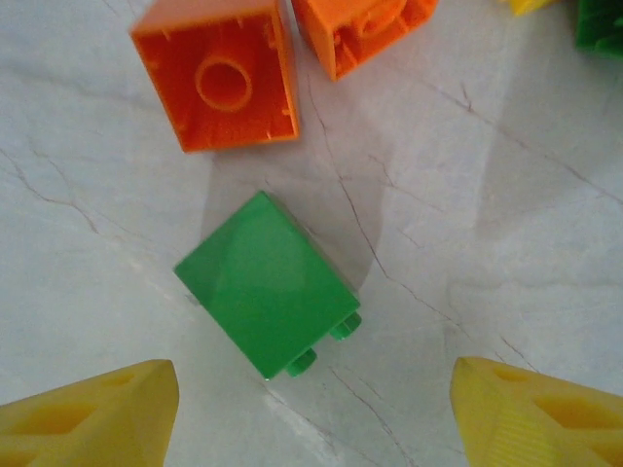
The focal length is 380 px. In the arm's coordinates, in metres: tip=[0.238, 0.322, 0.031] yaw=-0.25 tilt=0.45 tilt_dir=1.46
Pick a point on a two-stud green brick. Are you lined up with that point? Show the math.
Two-stud green brick: at (269, 287)
Where the gripper would land: (314, 367)
Gap right in the picture: about -0.011 m
Gap up in the picture: about 0.022 m
Picture right, in the arm's axes = (cos(yaw), sin(yaw)) = (cos(-0.25), sin(-0.25)) = (0.969, -0.247)
Picture up, in the arm's axes = (-sin(yaw), cos(yaw)) = (0.247, 0.969)
Move = gap right * picture right + gap up * picture up = -0.011 * (0.969, -0.247) + 0.022 * (0.247, 0.969) = (-0.005, 0.024) m
Target = tip + move = (0.238, 0.322) + (-0.005, 0.024) = (0.233, 0.346) m
Distance to move = sqrt((-0.005)^2 + 0.024^2) = 0.025 m
Lined up (within 0.02 m)? 0.025 >= 0.02, so no
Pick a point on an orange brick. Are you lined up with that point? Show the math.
Orange brick: at (217, 57)
Where the gripper would land: (314, 367)
Gap right in the picture: about -0.020 m
Gap up in the picture: about 0.075 m
Picture right, in the arm's axes = (cos(yaw), sin(yaw)) = (cos(-0.25), sin(-0.25)) = (0.969, -0.247)
Picture up, in the arm's axes = (-sin(yaw), cos(yaw)) = (0.247, 0.969)
Move = gap right * picture right + gap up * picture up = -0.020 * (0.969, -0.247) + 0.075 * (0.247, 0.969) = (-0.001, 0.078) m
Target = tip + move = (0.238, 0.322) + (-0.001, 0.078) = (0.237, 0.400) m
Distance to move = sqrt((-0.001)^2 + 0.078^2) = 0.078 m
Lined up (within 0.02 m)? 0.078 >= 0.02, so no
